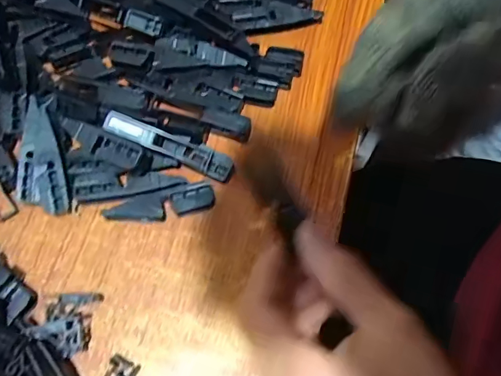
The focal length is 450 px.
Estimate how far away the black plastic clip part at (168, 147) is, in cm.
27.6
